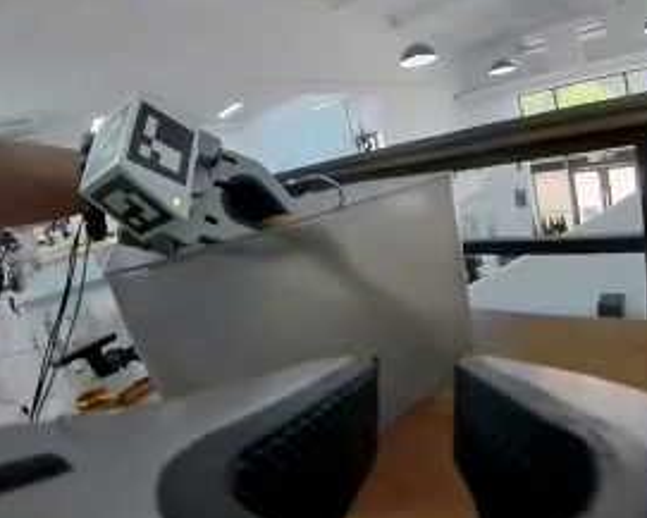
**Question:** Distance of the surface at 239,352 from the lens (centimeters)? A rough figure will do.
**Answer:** 28 cm

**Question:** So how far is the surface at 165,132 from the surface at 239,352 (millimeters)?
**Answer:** 171 mm

